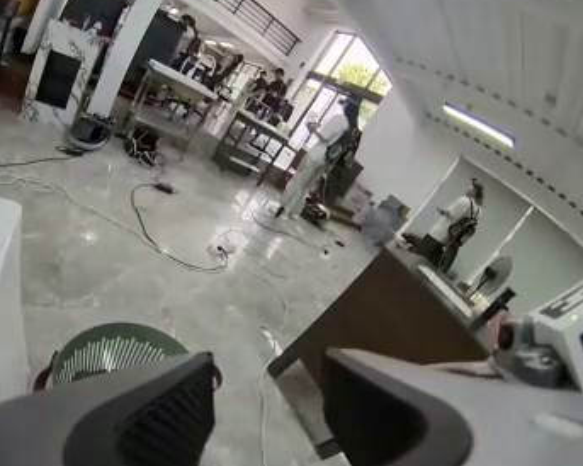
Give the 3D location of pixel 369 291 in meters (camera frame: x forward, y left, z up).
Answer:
(0.856, -0.268, -0.200)

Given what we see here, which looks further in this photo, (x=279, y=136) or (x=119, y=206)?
(x=279, y=136)

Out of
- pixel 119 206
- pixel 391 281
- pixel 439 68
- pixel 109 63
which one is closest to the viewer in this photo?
pixel 391 281

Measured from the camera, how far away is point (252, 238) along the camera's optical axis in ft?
6.698

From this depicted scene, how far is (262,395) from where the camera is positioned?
943 millimetres

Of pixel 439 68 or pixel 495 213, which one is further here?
pixel 495 213

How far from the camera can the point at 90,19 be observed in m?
1.372

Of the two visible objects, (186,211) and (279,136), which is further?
(279,136)

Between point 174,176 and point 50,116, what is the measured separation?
115.8 centimetres

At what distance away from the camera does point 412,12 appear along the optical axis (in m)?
2.283

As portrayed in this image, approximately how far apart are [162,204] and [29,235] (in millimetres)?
906

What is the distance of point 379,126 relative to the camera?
18.109 ft

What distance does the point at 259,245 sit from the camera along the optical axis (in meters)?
2.015

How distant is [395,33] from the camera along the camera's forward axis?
9.597ft

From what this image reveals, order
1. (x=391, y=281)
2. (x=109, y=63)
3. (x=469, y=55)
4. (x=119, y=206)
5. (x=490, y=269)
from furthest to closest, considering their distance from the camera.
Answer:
(x=490, y=269) > (x=469, y=55) > (x=109, y=63) > (x=119, y=206) > (x=391, y=281)

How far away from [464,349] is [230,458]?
2.566ft

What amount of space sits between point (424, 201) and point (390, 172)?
95.0 cm

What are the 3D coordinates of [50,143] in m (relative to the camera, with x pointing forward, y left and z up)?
(1.274, 1.656, 0.625)

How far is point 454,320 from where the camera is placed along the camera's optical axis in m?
0.653

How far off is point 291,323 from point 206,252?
668 millimetres

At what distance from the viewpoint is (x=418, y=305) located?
0.731 metres

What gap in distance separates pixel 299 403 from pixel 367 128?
19.222 ft

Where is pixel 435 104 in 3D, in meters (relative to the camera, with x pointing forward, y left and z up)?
(4.407, -2.855, 2.471)
